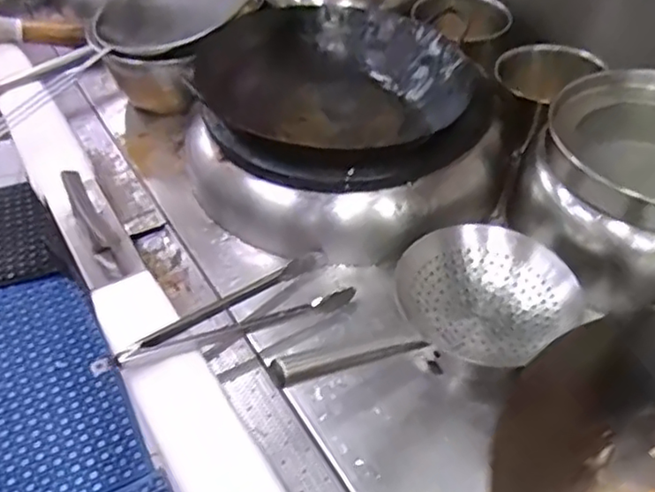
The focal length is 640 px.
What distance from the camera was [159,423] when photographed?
2.473 feet

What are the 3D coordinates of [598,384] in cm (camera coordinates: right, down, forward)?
(26.2, 13.4, 61.2)

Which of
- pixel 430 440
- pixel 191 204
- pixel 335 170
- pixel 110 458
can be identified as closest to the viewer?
pixel 430 440

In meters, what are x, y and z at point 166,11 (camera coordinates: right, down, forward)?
(-0.314, -0.459, 1.236)

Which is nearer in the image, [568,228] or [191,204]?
[568,228]

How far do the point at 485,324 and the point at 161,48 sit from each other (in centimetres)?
71.6

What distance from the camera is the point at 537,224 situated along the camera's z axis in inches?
38.70

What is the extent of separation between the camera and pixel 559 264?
31.10 inches

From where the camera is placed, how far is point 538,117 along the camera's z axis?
1.085m

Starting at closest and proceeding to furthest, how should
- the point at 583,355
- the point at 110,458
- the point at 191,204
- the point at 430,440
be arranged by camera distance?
the point at 583,355
the point at 430,440
the point at 191,204
the point at 110,458

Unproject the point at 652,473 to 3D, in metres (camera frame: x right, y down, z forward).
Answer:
(0.305, 0.213, 0.595)

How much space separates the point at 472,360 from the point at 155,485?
1.020 metres

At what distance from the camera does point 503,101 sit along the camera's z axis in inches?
40.39

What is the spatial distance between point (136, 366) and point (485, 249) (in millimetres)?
491

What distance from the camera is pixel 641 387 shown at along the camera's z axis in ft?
2.032

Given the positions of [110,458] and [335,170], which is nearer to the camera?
[335,170]

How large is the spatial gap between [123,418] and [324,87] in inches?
40.00

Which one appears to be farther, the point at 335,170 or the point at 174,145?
the point at 174,145

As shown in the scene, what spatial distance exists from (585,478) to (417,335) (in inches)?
10.04

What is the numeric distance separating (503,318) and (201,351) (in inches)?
15.92

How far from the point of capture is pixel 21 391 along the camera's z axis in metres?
1.756

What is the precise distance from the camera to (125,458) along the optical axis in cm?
156.0

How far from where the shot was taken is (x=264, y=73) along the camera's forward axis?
1.094 m
